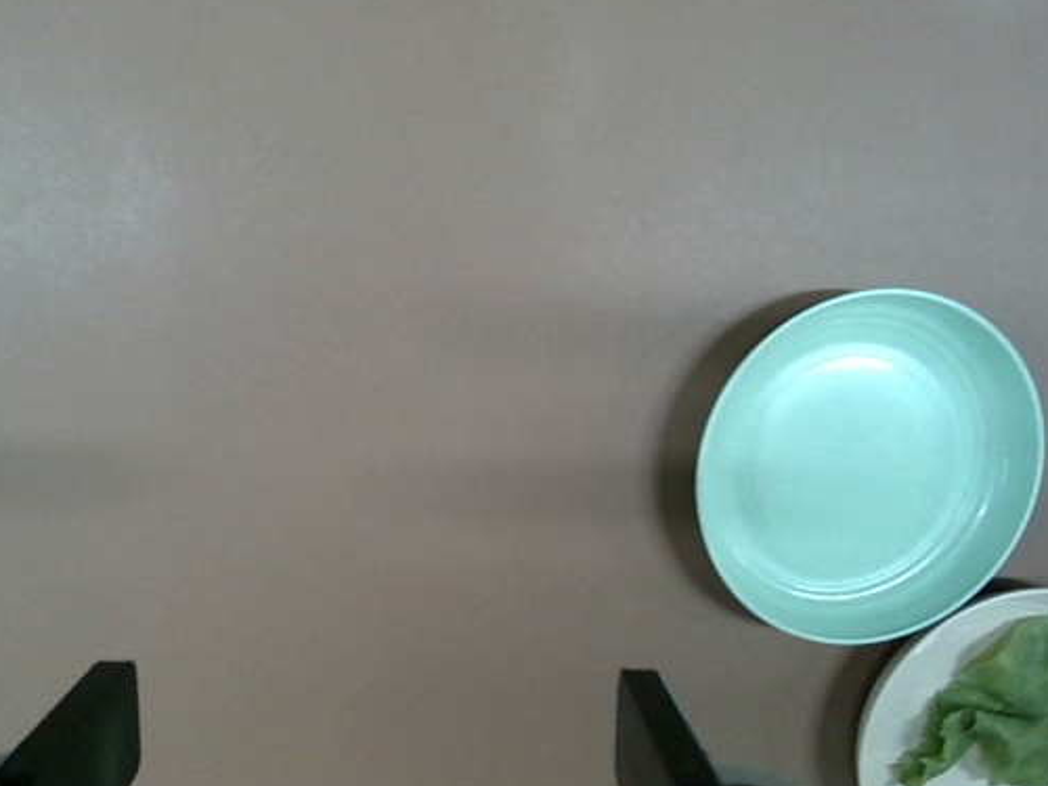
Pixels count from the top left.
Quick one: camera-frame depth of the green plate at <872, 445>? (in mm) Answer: 455 mm.
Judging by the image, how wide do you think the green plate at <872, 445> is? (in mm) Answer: It's about 193 mm across.
